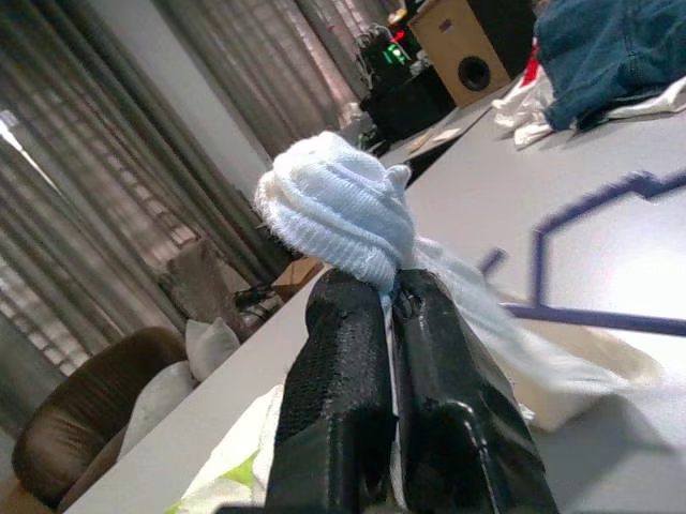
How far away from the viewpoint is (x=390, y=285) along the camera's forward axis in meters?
0.089

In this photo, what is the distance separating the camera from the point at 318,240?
8.6 cm

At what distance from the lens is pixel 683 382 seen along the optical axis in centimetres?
21.6

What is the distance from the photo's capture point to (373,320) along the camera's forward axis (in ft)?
0.248

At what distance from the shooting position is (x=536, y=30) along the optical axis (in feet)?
2.135

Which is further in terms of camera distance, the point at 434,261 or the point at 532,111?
the point at 532,111

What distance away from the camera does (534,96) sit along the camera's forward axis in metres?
0.699

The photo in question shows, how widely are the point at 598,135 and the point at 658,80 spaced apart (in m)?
0.086

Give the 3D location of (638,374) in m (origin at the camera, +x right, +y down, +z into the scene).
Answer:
(0.160, 0.061, 0.233)

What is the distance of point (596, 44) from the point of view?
569 millimetres

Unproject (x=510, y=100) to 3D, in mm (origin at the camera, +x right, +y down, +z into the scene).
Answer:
(296, -288, 762)

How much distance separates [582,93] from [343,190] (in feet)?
1.958

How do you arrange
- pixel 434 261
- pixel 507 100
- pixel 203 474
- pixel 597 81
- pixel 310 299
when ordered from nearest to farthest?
pixel 310 299 < pixel 434 261 < pixel 203 474 < pixel 597 81 < pixel 507 100

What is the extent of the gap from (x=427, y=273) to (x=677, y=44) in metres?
0.573

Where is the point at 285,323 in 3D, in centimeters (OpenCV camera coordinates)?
(-9.1, 9.6, 67.0)

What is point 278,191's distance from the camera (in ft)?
0.295

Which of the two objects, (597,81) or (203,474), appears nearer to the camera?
(203,474)

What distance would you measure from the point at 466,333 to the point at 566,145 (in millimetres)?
579

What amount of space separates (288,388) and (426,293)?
0.106ft

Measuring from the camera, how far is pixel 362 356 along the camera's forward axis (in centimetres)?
6.6

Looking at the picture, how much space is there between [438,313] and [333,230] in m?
0.026

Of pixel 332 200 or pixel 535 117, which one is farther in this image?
pixel 535 117

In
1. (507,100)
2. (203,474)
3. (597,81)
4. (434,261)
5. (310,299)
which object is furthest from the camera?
(507,100)
